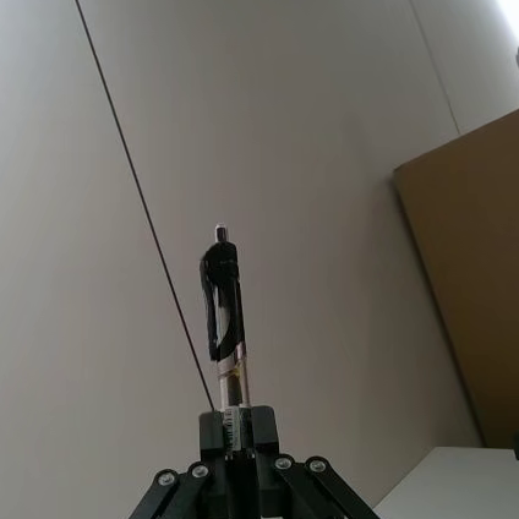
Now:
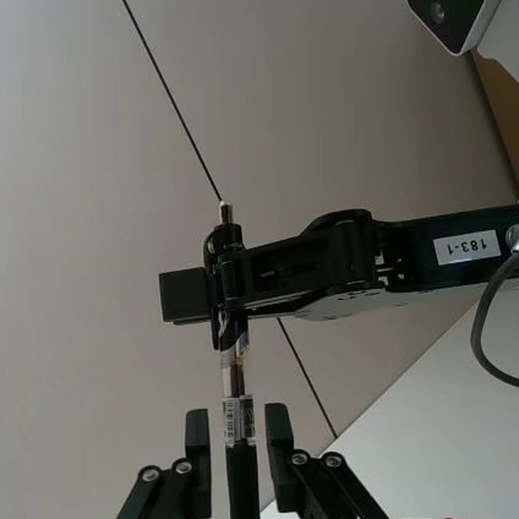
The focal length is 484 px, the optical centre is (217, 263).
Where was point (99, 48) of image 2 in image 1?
[99, 188]
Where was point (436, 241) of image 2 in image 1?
moved
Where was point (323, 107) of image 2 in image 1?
[288, 264]
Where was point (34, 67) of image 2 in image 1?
[38, 196]
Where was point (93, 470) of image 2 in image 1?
out of view
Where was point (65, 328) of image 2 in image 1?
[16, 450]
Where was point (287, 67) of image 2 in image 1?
[259, 226]
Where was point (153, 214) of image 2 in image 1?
[123, 343]
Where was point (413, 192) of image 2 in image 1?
[362, 350]
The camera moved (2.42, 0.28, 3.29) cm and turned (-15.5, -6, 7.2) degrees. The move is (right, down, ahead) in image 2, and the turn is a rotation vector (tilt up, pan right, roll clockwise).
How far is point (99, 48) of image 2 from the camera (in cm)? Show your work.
Same point in image 1: (99, 188)
Lens distortion: small
With the camera's turn undone = (99, 188) rotated by (15.5, 6, -7.2) degrees = (127, 62)
Disparity in x = 127 - 99 = 28 px
Pixels from centre = 127 - 217 = -90 px
Depth = (focal length * move right - pixels from centre * move ahead) / disparity = (484 * 2.42 - (-90) * 3.29) / 28 = (1171.28 - (-296.1)) / 28 = 1467.38 / 28 = 52.4 cm
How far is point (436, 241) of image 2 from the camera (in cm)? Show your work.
Same point in image 1: it moved, so can't triangulate
Estimated depth ~ 15.8 cm
